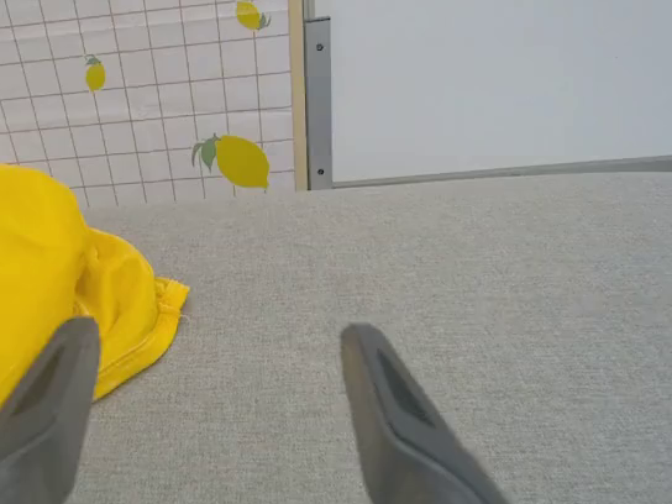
[INFO] measured depth of the point at column 368, row 232 (centimetres): 39.7
[INFO] the point at column 416, row 297 observed depth (centimetres): 32.8
[INFO] farther of the point at column 440, row 176 and the point at column 116, row 15: point at column 440, row 176
[INFO] front-most of the point at column 493, row 261, the point at column 593, row 424: point at column 593, row 424
[INFO] the point at column 252, row 377 z-depth (centimetres): 26.8
